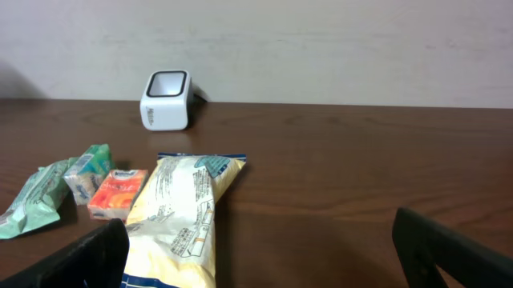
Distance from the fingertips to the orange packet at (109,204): 27.0 cm.
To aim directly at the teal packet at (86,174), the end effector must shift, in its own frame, down.
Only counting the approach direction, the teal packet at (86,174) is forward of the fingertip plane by 20.4 cm.
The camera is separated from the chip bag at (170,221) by 26.2 cm.
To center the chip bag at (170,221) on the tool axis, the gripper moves 8.5 cm to the left and 11.0 cm down.
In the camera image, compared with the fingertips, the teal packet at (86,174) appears higher.
